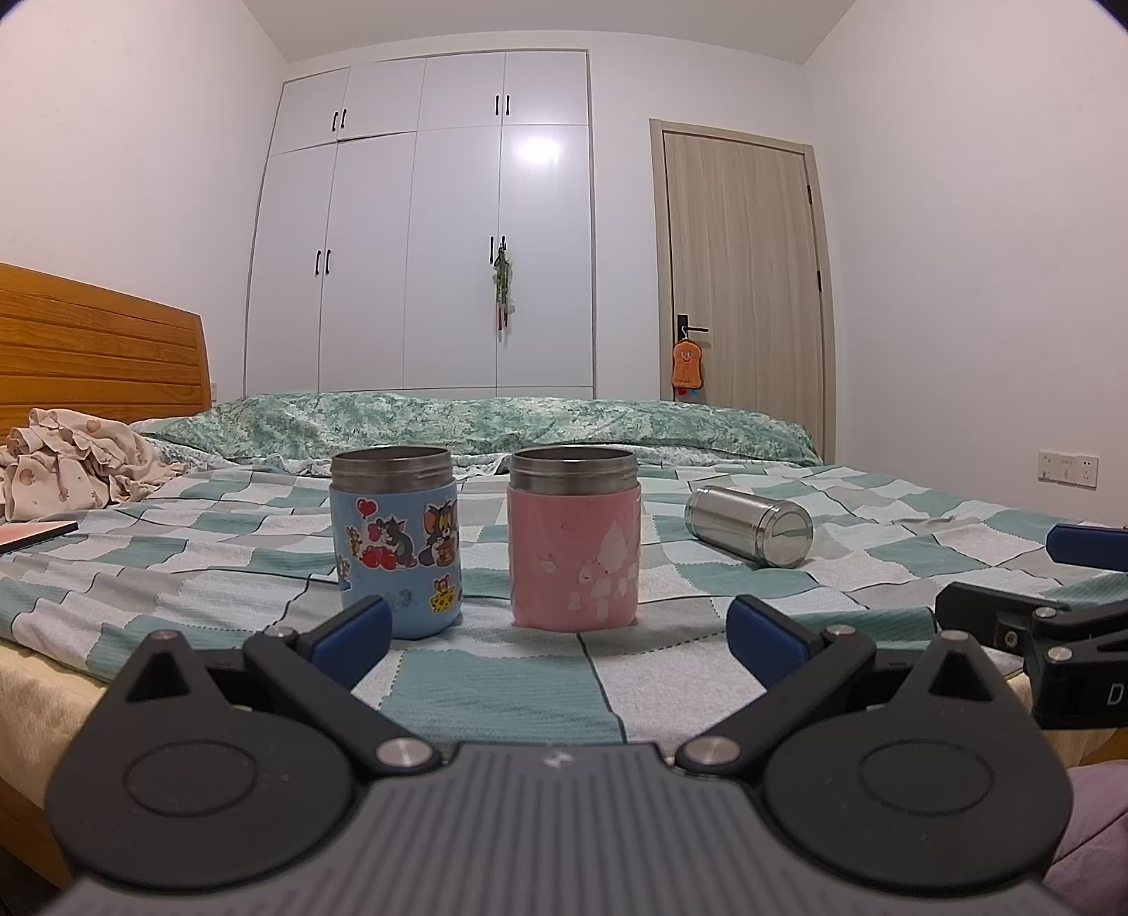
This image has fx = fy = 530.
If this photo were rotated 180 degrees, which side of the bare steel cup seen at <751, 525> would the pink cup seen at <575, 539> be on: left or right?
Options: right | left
right
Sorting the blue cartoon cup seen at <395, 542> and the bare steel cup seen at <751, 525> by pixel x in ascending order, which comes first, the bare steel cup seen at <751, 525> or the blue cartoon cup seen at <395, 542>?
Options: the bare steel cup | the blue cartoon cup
the blue cartoon cup
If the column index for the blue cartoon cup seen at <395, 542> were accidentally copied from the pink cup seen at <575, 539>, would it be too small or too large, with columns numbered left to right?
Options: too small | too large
too large
